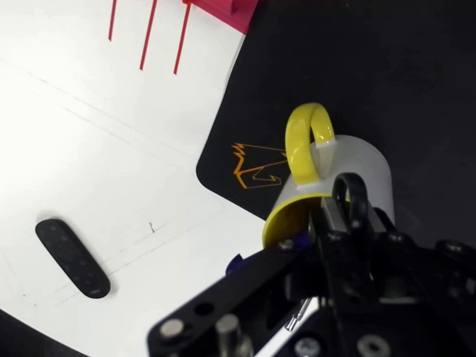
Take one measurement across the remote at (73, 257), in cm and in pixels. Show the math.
Real span ≈ 11.7 cm
Opposite edges: (44, 220), (103, 296)
Span in the image = √((103 − 44)² + (296 − 220)²) = 96 px
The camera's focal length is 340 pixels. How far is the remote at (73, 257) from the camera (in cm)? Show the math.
Depth = focal length × real span ÷ span in the image = 340 × 11.7 ÷ 96 = 41.4 cm
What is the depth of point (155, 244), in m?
0.378
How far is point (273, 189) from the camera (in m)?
0.310
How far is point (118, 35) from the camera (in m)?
0.283
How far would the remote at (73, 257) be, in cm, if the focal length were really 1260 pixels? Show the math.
Depth = focal length × real span ÷ span in the image = 1260 × 11.7 ÷ 96 = 153.6 cm
